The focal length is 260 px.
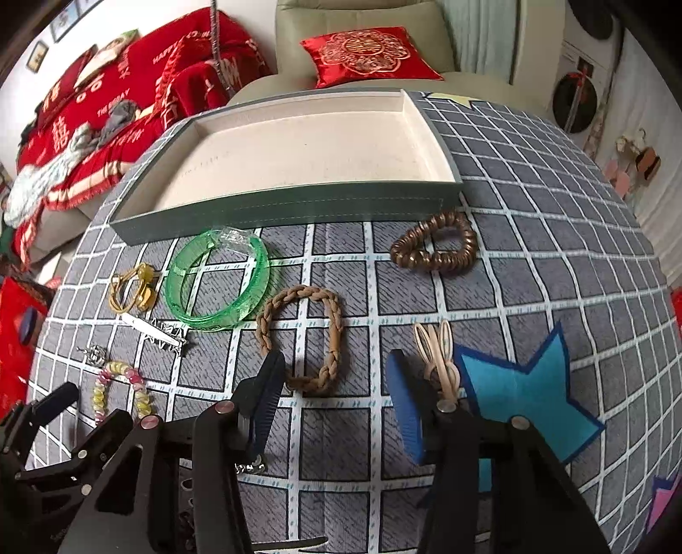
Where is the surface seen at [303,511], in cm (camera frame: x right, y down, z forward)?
(-1.4, 10.5, 9.2)

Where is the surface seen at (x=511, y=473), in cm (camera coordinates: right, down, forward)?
(4.7, 4.8, 4.4)

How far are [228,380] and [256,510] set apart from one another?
0.07 m

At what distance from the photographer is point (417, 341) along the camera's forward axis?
0.13 m

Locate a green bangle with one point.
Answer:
(217, 279)

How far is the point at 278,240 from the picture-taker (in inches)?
6.86

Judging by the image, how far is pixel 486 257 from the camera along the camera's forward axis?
6.01 inches

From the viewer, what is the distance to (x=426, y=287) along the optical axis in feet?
0.48

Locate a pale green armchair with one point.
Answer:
[334,18]

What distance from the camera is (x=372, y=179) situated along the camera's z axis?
0.20 metres

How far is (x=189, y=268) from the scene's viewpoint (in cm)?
17.1

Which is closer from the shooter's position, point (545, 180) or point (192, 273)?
point (192, 273)

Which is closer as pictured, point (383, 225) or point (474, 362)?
point (474, 362)

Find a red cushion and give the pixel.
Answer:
[366, 53]

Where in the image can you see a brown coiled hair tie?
(434, 245)

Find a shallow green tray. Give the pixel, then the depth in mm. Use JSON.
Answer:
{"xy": [294, 204], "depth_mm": 161}

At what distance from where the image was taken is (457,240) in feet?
0.53

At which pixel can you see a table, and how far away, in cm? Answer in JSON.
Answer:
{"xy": [532, 238], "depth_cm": 15.7}

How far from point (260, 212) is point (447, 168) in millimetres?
136

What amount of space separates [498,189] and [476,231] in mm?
68

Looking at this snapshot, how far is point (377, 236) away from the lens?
0.17m

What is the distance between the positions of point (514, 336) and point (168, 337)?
209 millimetres

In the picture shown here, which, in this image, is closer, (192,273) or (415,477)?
(415,477)
